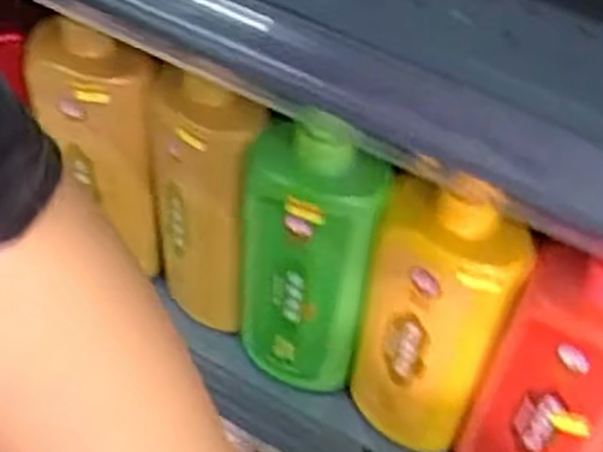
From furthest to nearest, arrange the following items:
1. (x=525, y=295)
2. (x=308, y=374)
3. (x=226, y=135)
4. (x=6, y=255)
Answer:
(x=308, y=374), (x=226, y=135), (x=525, y=295), (x=6, y=255)

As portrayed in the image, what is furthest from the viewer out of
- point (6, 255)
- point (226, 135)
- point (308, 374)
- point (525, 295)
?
point (308, 374)

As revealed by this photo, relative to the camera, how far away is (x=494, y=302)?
528 millimetres

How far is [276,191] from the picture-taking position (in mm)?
559

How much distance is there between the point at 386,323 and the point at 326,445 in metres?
0.136

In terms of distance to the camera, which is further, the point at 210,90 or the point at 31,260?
the point at 210,90

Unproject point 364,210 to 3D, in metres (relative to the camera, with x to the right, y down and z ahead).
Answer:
(0.036, -0.009, 0.540)

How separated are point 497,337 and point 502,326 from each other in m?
0.010

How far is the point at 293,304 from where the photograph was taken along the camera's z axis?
0.619 meters

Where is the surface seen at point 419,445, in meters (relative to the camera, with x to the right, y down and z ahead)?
(0.083, 0.154, 0.653)

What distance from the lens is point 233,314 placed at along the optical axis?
0.692 m

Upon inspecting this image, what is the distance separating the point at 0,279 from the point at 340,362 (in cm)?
39.0

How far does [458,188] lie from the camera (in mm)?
513

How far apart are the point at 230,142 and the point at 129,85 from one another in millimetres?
76

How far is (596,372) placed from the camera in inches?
20.14

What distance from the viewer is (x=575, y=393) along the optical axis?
530 millimetres

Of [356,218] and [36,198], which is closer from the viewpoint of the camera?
[36,198]

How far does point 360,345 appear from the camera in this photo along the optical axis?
2.054 ft

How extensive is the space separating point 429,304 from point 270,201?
0.113 m

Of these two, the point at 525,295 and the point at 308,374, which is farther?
the point at 308,374

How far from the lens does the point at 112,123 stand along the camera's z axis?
24.14 inches

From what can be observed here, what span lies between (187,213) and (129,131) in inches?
2.66

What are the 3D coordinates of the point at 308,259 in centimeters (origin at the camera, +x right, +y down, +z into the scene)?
(0.4, 2.1, 58.1)
